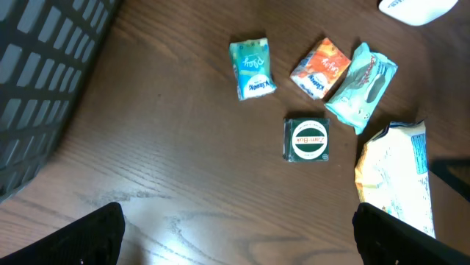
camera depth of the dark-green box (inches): 13.4
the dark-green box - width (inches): 2.5
